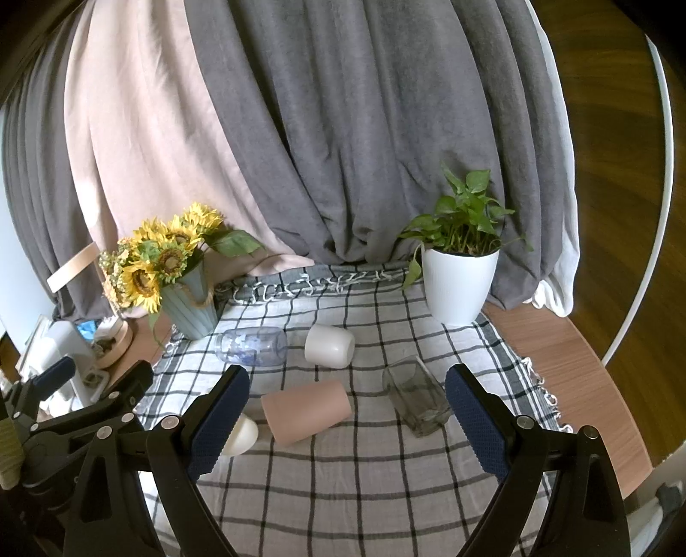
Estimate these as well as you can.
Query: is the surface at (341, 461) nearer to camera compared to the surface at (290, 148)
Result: yes
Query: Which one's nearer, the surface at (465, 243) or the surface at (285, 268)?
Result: the surface at (465, 243)
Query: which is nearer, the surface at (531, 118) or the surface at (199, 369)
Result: the surface at (531, 118)
